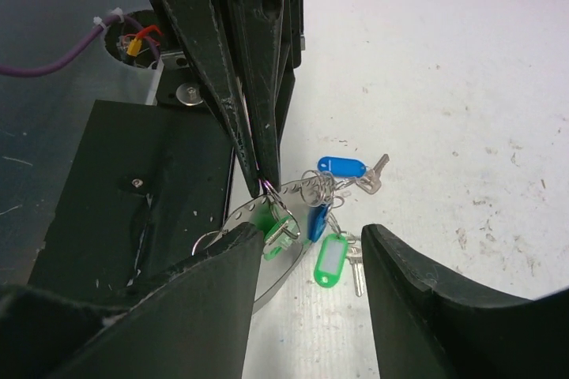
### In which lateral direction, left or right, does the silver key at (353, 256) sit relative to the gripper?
Right.

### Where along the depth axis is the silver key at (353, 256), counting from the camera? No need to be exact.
309 mm.

